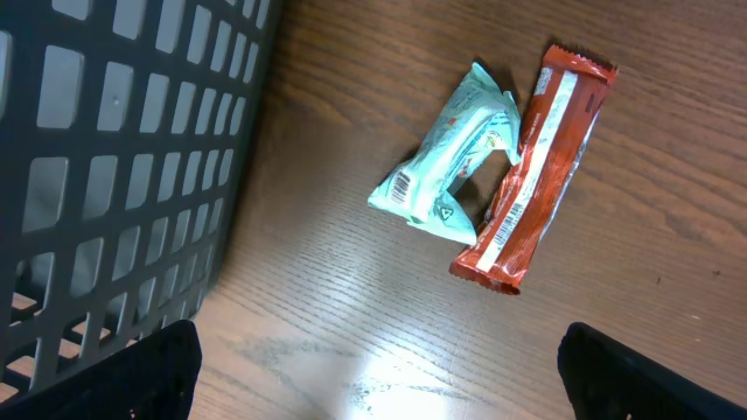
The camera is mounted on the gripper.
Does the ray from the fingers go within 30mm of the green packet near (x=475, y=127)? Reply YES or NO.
NO
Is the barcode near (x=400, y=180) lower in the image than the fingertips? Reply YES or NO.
NO
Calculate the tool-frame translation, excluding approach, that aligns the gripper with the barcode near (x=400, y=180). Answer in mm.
17mm to the right, then 24mm down
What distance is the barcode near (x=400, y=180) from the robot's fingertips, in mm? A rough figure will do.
~175mm
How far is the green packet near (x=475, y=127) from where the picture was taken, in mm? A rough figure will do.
~239mm
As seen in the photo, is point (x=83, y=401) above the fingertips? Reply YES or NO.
NO
